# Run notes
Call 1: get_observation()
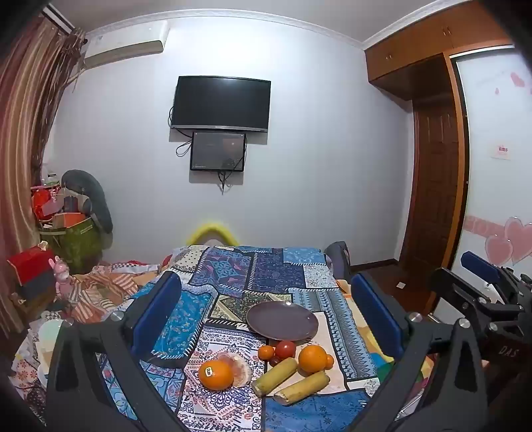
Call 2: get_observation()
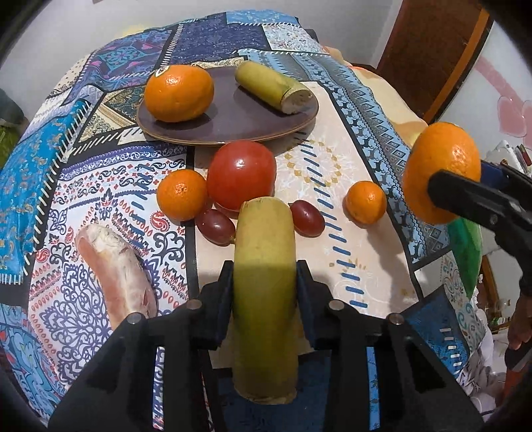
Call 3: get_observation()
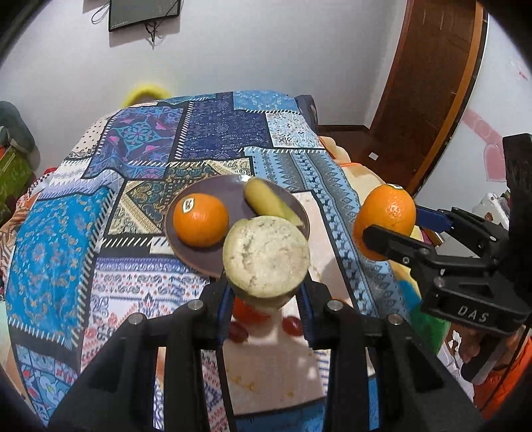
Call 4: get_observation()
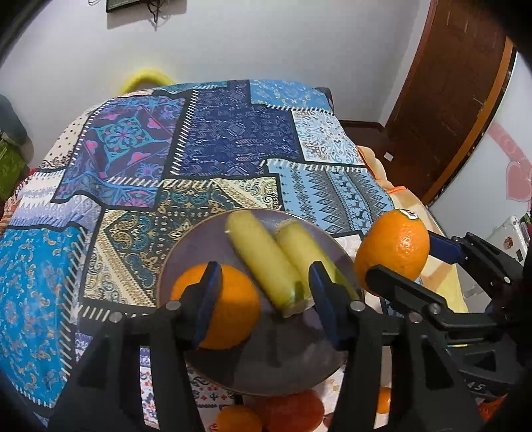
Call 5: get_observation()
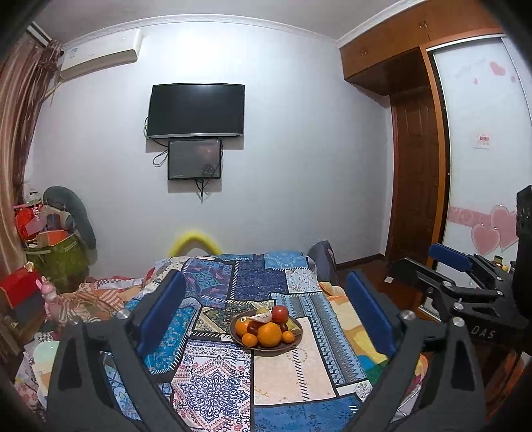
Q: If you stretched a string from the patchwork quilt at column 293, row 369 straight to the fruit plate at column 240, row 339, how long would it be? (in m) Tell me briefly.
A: The distance is about 0.15 metres.
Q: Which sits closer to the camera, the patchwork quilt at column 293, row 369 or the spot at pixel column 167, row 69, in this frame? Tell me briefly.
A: The closer one is the patchwork quilt at column 293, row 369.
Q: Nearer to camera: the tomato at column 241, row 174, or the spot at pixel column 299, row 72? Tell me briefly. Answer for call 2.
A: the tomato at column 241, row 174
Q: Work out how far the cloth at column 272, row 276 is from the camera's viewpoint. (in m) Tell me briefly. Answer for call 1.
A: About 0.76 metres.
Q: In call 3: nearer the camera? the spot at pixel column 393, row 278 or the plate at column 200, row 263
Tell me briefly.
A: The plate at column 200, row 263 is nearer.
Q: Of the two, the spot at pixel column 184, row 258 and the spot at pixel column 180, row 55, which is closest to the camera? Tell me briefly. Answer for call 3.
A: It looks like the spot at pixel column 184, row 258 is nearer.
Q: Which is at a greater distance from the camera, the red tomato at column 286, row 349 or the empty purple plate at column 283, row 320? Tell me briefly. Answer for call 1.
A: The empty purple plate is the more distant one.
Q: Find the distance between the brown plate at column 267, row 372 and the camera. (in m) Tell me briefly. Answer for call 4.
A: About 0.13 metres.
